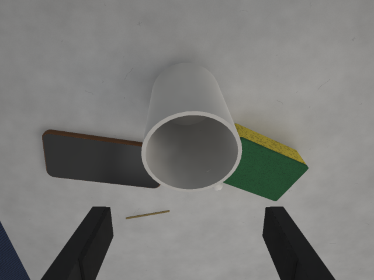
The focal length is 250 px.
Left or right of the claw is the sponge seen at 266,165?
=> right
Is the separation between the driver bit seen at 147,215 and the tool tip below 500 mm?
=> yes
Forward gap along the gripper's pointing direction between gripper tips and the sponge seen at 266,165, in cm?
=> 18 cm
